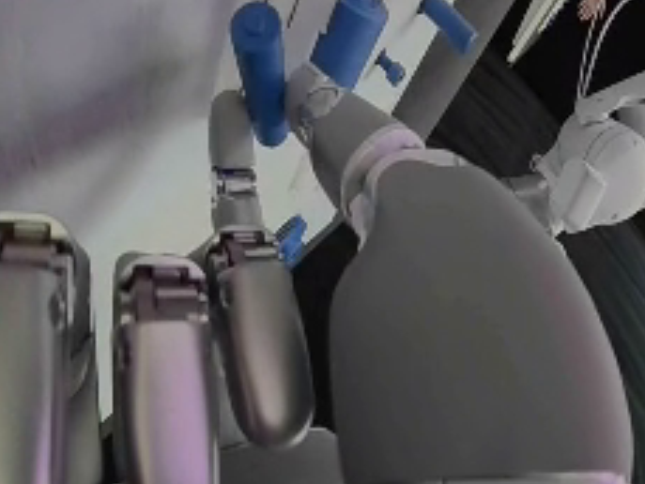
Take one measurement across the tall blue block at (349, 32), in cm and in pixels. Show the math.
True size ≈ 2.2 cm
Opposite edges: (331, 23), (377, 46)
Size in pixels = √((377 - 331)² + (46 - 23)²) = 51 px
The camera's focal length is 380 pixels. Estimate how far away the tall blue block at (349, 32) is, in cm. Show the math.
Depth = focal length × true size / size in pixels = 380 × 2.2 / 51 = 16.4 cm
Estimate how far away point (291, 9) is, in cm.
13.6
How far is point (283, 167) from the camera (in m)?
0.269
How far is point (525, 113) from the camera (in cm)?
196.2
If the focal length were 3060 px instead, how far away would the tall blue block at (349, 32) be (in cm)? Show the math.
Depth = focal length × true size / size in pixels = 3060 × 2.2 / 51 = 132.0 cm
